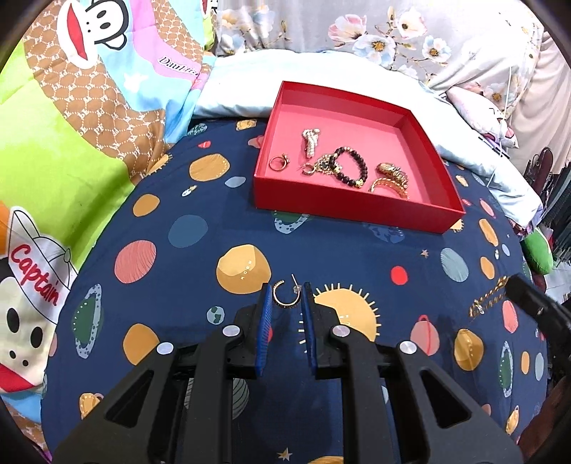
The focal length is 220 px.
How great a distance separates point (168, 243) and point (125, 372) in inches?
5.03

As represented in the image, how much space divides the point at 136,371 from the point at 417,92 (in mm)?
1213

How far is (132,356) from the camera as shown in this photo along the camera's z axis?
0.12 m

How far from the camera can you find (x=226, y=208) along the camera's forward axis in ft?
0.74

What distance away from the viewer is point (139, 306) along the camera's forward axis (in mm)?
147

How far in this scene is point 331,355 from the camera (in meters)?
0.07

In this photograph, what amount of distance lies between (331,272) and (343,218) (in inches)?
2.51

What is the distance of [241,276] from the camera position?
0.585 feet

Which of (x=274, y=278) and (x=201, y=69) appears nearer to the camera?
(x=274, y=278)

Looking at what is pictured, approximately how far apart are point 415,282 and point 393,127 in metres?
0.31

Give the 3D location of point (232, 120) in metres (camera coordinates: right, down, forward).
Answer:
(-0.100, -0.211, 0.368)

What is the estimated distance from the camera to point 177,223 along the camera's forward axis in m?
0.21

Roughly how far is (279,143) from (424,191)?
0.22 m

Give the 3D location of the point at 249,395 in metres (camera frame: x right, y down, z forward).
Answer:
(-0.025, 0.113, 0.120)

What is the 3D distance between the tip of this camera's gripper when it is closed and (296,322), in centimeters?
4.6

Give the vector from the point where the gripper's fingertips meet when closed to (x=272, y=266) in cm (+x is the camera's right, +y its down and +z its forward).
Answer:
(-1.1, -0.5, 5.7)

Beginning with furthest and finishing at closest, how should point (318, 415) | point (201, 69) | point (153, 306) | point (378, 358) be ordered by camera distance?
1. point (201, 69)
2. point (153, 306)
3. point (318, 415)
4. point (378, 358)

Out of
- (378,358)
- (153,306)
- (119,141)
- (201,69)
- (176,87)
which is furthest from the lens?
(201,69)

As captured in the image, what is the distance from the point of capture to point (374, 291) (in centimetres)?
18.0

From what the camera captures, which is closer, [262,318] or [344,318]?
[262,318]

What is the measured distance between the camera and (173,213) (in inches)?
8.47

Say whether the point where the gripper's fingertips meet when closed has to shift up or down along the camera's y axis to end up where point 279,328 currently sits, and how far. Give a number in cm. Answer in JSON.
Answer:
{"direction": "down", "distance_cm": 3.8}

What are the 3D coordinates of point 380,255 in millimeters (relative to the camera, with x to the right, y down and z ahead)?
(94, 23, 203)

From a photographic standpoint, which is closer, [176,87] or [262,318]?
[262,318]

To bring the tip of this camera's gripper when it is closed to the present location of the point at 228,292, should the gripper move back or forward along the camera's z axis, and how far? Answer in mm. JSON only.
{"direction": "forward", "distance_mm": 38}

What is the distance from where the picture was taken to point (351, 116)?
34.7 cm

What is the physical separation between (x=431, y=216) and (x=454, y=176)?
25.7 cm
